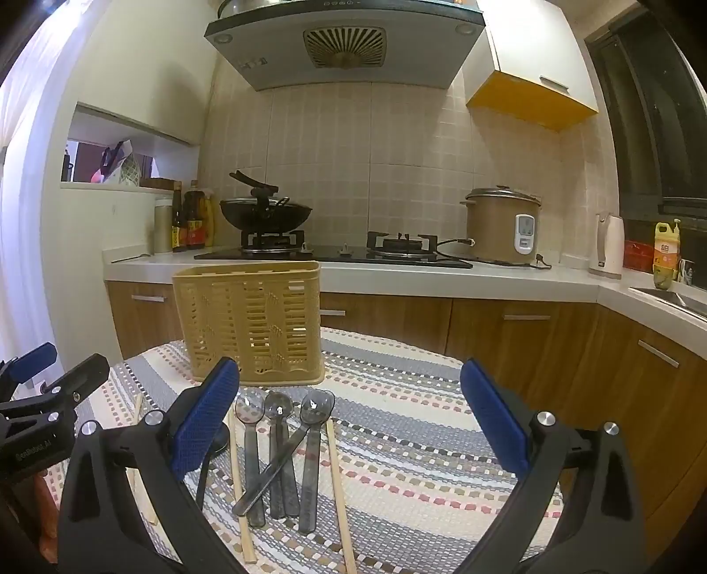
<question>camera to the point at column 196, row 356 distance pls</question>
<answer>30.5 cm</answer>
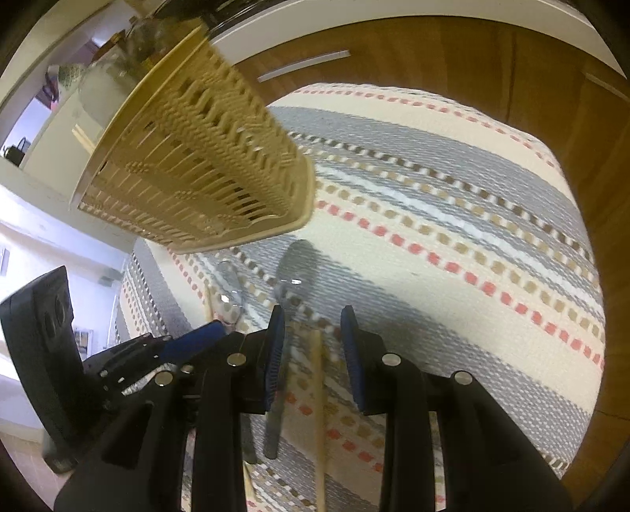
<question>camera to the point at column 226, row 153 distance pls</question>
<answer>10.8 cm</answer>
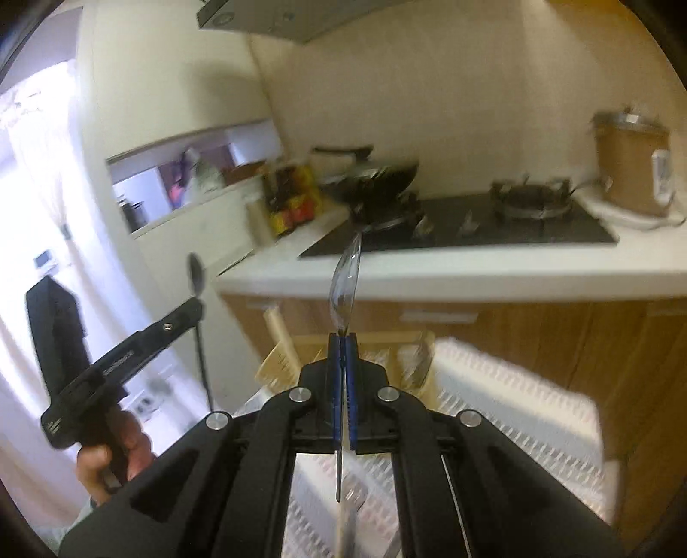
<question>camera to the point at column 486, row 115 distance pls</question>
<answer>64.7 cm</answer>
